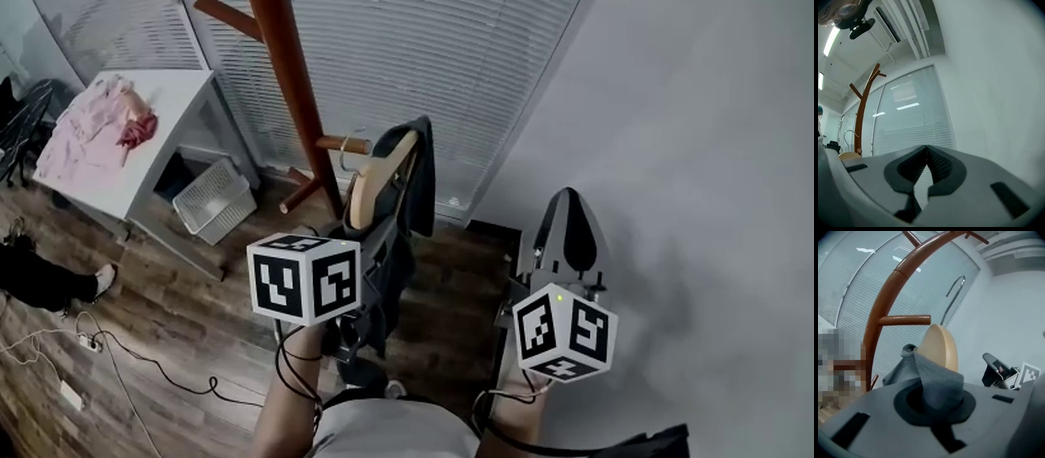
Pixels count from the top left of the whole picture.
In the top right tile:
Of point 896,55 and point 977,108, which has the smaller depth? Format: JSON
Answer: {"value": "point 977,108"}
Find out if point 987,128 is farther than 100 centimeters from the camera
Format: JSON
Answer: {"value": false}
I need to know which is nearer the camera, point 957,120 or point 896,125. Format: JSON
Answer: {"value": "point 957,120"}
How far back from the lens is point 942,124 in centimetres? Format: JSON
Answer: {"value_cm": 62.7}
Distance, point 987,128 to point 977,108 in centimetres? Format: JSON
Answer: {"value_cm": 21.3}
